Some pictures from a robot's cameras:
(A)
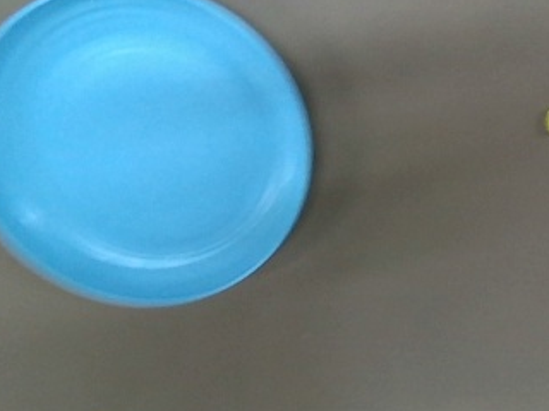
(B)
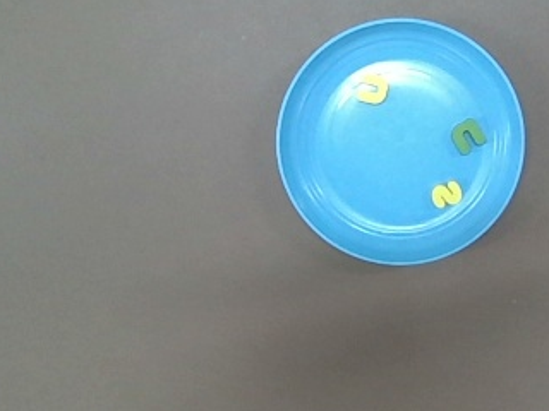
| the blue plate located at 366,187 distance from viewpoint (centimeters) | 55.0 |
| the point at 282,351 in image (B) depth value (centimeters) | 59.2 |
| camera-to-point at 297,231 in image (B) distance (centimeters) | 57.2 |
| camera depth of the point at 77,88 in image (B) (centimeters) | 58.3 |
